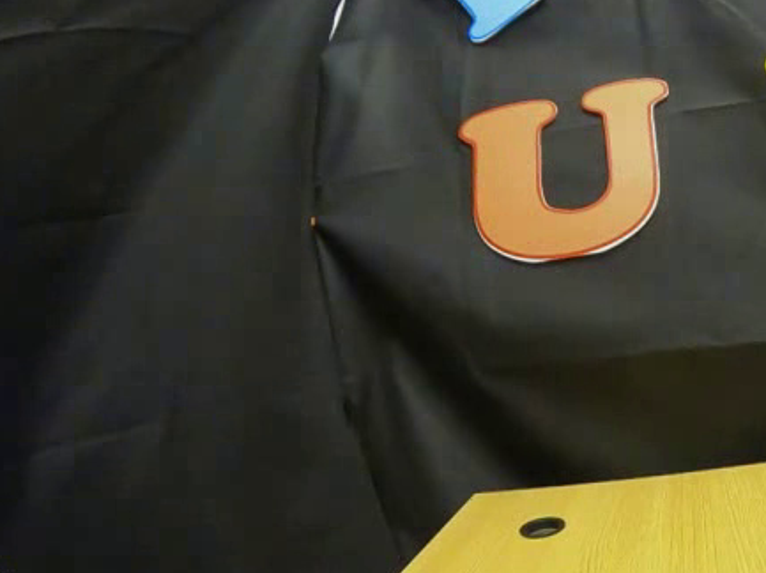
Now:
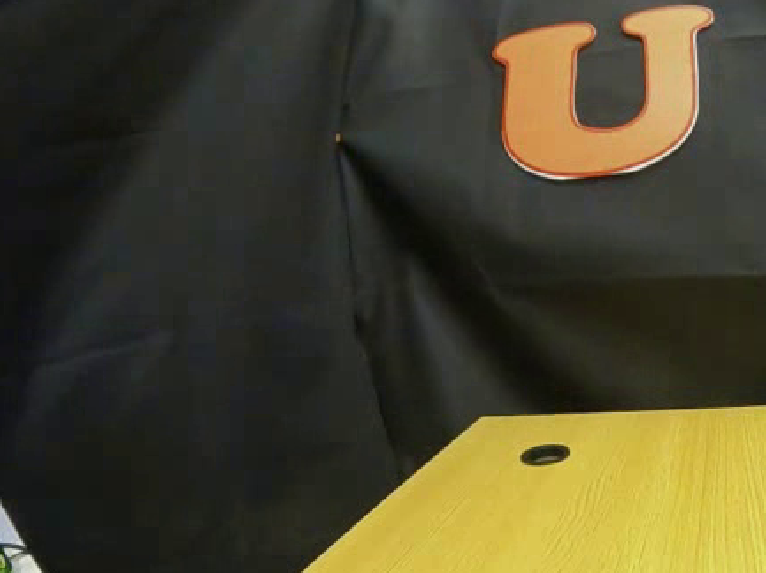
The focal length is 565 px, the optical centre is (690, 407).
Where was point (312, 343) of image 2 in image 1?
[306, 426]
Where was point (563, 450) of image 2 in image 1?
[558, 521]
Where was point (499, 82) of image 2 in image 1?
[467, 163]
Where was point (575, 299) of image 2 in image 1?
[555, 375]
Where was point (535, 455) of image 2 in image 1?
[532, 528]
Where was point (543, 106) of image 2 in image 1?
[512, 188]
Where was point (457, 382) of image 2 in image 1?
[448, 465]
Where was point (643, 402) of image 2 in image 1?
[627, 468]
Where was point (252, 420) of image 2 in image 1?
[255, 501]
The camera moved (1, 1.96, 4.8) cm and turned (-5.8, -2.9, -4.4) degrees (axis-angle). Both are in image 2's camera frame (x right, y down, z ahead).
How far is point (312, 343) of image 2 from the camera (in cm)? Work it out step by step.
Match in image 1: (306, 426)
Lens distortion: too large to triangulate
Depth by eye ≈ 65.4 cm
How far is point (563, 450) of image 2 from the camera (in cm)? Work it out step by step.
Match in image 1: (558, 521)
Lens distortion: too large to triangulate
Depth by eye ≈ 61.6 cm
